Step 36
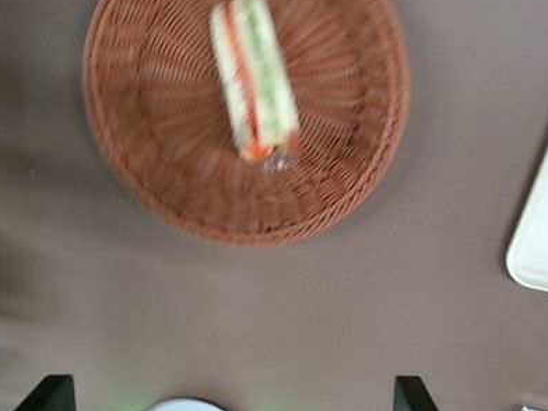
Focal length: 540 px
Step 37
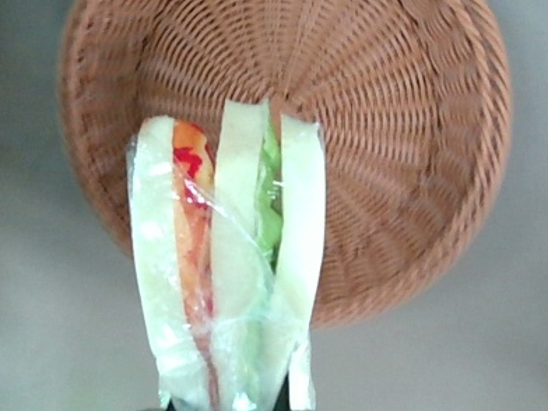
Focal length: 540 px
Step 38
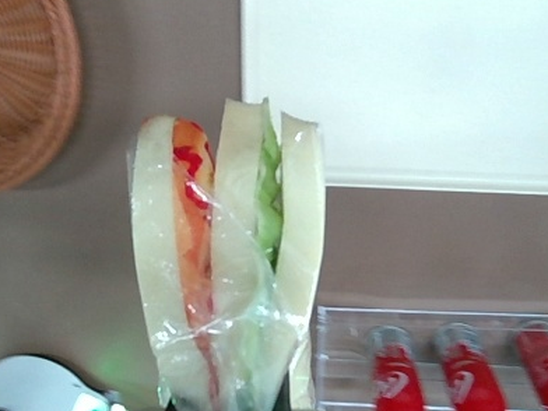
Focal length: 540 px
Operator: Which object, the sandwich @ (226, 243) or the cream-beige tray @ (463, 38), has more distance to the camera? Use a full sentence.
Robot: Of the sandwich @ (226, 243) and the cream-beige tray @ (463, 38), the camera is farther from the cream-beige tray.
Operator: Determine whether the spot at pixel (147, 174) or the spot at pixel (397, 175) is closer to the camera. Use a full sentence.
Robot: Of the spot at pixel (397, 175) and the spot at pixel (147, 174), the one nearer the lens is the spot at pixel (147, 174).
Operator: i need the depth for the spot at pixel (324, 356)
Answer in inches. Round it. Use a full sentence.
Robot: The camera sees the spot at pixel (324, 356) at a depth of 26 inches.
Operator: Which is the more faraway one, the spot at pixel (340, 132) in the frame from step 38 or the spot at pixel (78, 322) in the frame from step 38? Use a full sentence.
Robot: Of the spot at pixel (340, 132) in the frame from step 38 and the spot at pixel (78, 322) in the frame from step 38, the more remote from the camera is the spot at pixel (78, 322) in the frame from step 38.
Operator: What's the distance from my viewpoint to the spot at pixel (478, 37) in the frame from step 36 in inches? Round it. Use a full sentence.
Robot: Seen from the camera, the spot at pixel (478, 37) in the frame from step 36 lies at a depth of 19 inches.
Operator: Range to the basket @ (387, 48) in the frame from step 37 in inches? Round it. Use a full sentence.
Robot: The basket @ (387, 48) in the frame from step 37 has a depth from the camera of 14 inches.
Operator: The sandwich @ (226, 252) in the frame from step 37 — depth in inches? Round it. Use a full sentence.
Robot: The distance between the camera and the sandwich @ (226, 252) in the frame from step 37 comes out to 5 inches.
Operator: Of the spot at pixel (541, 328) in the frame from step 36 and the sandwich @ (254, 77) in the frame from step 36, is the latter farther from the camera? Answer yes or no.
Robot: No
